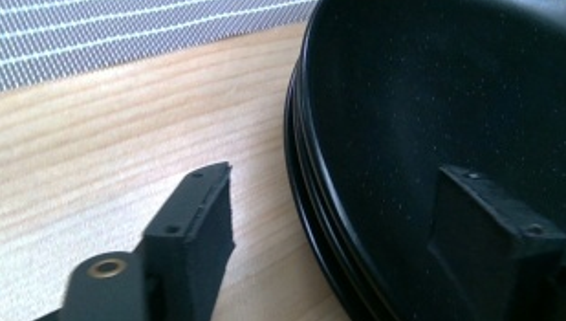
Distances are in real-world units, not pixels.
measured distance pixel <85, 226> to pixel <293, 186>: 7.1 centimeters
pixel <293, 186> range from camera: 10.9 centimeters
pixel <152, 303> / pixel <548, 151> distance: 18.7 centimeters
pixel <314, 177> z distance from camera: 10.3 centimeters
deeper object, pixel <548, 151> vs pixel <4, 259>: pixel <548, 151>
range to pixel <152, 303>: 6.7 centimeters
